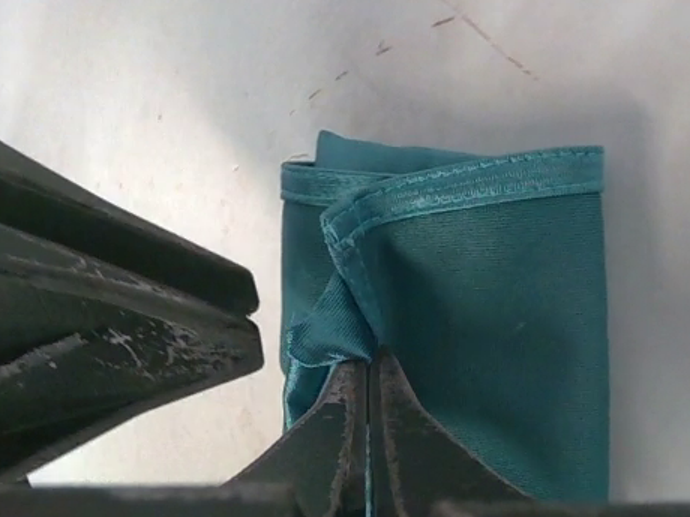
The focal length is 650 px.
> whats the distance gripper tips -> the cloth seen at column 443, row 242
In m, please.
0.034
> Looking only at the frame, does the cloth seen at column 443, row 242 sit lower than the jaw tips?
no
